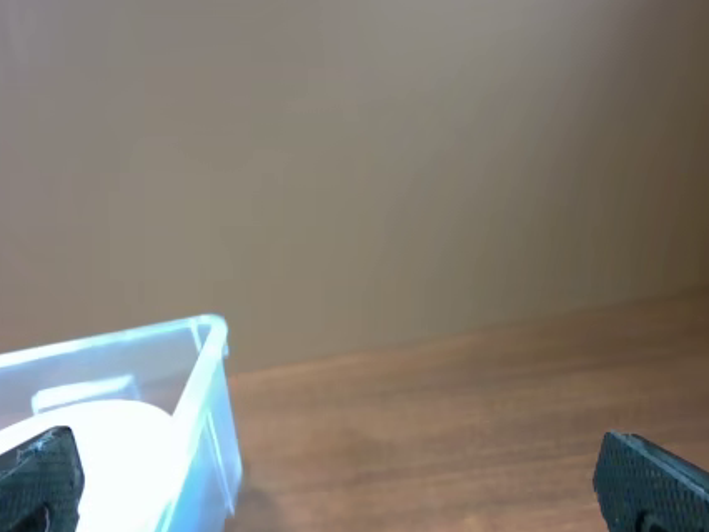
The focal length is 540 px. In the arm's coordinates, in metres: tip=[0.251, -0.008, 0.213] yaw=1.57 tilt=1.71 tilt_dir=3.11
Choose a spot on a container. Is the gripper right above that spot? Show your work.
Container: at (152, 364)
Spot straight below the gripper: below the image
Offset right in the image ≈ -0.199 m
Offset up in the image ≈ 0.337 m
Image right, in the arm's axes = (cos(yaw), sin(yaw)) = (cos(1.57), sin(1.57)) = (0.001, 1.000)
Image up, in the arm's axes = (-sin(yaw), cos(yaw)) = (-1.000, 0.001)
Move = offset right · image right + offset up · image up = -0.199 · (0.001, 1.000) + 0.337 · (-1.000, 0.001) = (-0.337, -0.199) m
New position = tip + move = (0.251, -0.008) + (-0.337, -0.199) = (-0.086, -0.207) m
Distance to move = √((-0.337)² + (-0.199)²) = 0.391 m
Lined up (within 0.02 m)? 0.391 ≥ 0.02, so no
